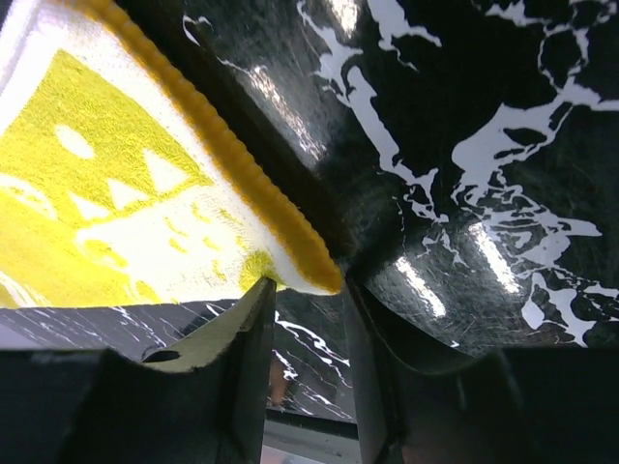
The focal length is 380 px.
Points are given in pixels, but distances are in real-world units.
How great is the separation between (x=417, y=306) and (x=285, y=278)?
0.051 meters

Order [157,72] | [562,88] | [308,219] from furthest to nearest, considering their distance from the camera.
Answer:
[308,219] > [157,72] > [562,88]

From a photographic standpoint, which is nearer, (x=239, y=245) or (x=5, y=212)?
(x=239, y=245)

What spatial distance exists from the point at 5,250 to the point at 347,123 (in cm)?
29.9

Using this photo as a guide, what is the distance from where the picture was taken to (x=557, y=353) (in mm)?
34

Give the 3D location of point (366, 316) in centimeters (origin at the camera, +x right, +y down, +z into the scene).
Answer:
(1.4, 2.1, 10.1)

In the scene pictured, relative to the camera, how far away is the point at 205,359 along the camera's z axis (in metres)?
0.073

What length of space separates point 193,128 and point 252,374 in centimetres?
6.9

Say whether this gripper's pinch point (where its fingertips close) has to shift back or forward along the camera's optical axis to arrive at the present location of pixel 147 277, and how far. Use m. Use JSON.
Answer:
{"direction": "forward", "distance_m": 0.059}

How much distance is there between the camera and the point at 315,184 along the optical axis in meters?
0.116

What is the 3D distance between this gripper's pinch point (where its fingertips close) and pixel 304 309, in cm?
3.8

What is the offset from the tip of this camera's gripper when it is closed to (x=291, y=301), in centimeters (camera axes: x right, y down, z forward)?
(-0.9, 1.2, 3.1)

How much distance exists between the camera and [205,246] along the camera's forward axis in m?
0.155

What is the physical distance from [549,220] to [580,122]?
0.092 ft

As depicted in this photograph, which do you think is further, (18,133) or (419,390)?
(18,133)

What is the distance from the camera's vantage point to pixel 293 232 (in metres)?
0.125

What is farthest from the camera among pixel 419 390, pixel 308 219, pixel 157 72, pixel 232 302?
pixel 232 302

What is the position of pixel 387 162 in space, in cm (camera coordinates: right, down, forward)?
(1.9, -1.9, 10.0)

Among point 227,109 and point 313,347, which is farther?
point 313,347

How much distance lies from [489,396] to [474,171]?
0.068m

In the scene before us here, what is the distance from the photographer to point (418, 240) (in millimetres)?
117

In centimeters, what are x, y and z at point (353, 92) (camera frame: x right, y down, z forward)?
(0.9, -3.4, 8.8)

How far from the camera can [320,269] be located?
5.19 inches

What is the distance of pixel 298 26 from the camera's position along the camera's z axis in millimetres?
81

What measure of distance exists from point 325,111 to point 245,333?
0.058m

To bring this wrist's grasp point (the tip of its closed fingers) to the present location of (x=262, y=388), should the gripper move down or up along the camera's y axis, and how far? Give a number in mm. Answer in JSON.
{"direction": "down", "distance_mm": 25}

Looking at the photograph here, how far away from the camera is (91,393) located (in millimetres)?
33
